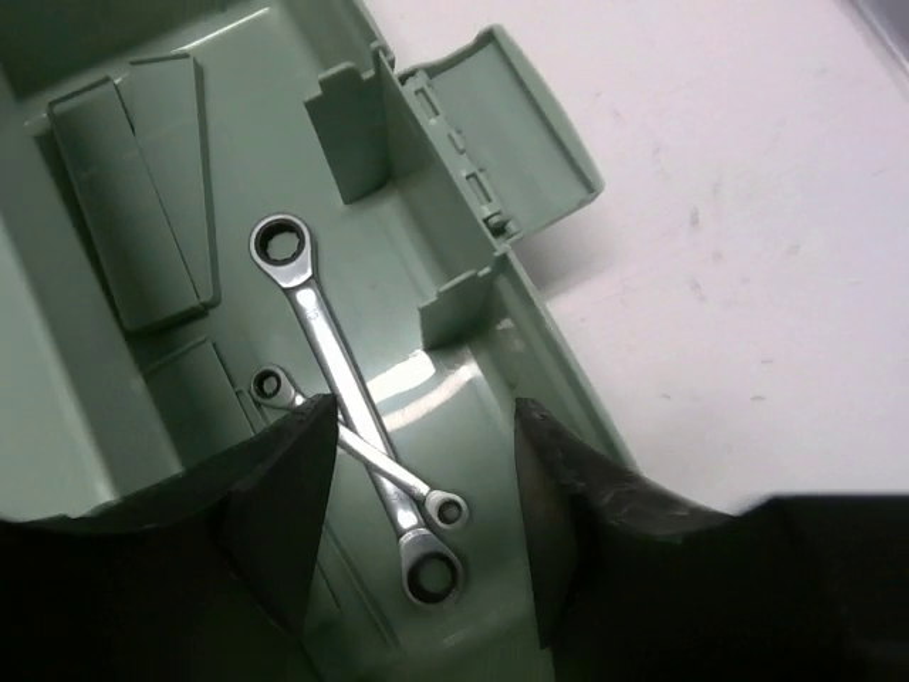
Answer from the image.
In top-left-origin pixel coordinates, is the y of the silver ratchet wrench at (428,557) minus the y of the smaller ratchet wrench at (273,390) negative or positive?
positive
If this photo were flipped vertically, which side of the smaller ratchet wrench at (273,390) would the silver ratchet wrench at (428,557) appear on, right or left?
right
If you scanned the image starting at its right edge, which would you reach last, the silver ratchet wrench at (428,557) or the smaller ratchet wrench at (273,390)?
the smaller ratchet wrench
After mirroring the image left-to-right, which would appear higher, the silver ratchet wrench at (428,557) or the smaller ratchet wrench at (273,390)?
the smaller ratchet wrench
